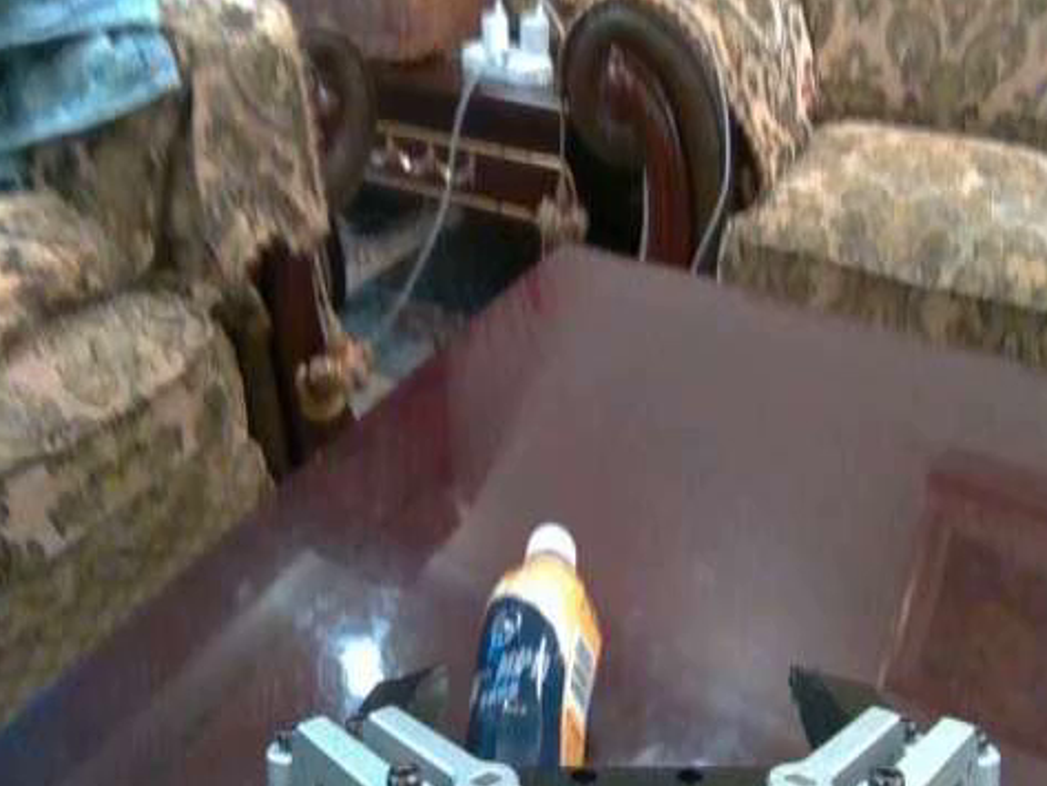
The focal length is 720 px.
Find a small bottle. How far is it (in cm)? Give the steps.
Pixel: (538, 654)
Edges: (482, 637), (598, 655)
Size in the image = √((598 - 482)² + (655 - 637)²) = 117 px
Real size ≈ 5.8 cm
Distance from the camera = focal length × real size / size in the image = 720 × 5.8 / 117 = 35.7 cm
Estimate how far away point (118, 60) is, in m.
0.85
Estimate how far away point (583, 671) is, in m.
0.35
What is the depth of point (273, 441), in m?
1.03
